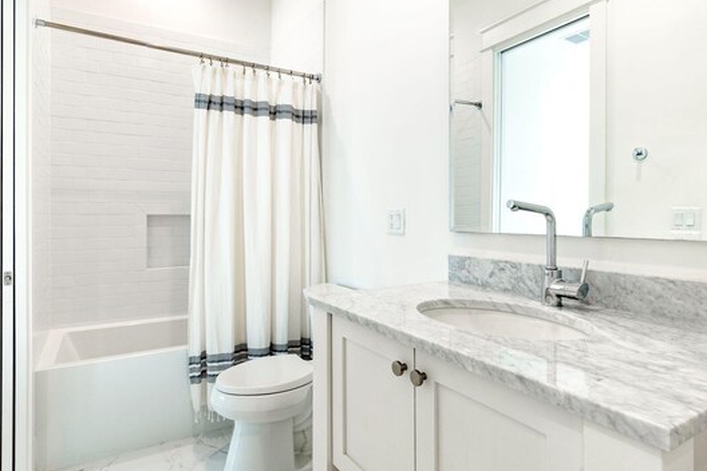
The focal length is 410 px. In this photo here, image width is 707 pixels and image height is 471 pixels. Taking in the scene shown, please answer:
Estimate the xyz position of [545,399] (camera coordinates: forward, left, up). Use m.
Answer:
(0.57, -0.26, -0.22)

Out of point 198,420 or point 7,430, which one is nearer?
point 7,430

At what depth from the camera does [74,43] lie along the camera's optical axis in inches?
92.2

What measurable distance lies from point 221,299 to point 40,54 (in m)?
1.49

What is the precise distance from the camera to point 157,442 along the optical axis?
78.6 inches

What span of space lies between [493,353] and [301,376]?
1260 mm

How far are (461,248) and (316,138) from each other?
1174 millimetres

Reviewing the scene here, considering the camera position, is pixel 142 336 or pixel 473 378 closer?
pixel 473 378

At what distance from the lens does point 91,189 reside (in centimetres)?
242

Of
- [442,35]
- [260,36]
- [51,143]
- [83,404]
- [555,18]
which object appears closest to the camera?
[555,18]

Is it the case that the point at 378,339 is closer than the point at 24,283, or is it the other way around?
the point at 378,339

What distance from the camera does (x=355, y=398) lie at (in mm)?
1031

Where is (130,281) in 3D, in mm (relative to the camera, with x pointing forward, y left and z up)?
(2530, 1399, -288)

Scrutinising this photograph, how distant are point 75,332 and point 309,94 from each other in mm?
1900

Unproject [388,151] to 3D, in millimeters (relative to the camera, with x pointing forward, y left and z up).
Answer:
(1762, -150, 361)

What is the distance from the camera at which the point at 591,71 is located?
106 cm

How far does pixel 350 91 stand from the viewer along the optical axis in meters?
2.03

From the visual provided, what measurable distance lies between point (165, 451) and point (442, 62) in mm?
2119

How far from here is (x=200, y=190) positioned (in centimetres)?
198

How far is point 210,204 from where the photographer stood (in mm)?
1985

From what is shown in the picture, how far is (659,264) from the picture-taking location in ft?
3.06

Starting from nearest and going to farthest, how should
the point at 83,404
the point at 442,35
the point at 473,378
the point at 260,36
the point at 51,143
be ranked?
1. the point at 473,378
2. the point at 442,35
3. the point at 83,404
4. the point at 51,143
5. the point at 260,36

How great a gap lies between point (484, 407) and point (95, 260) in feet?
8.18
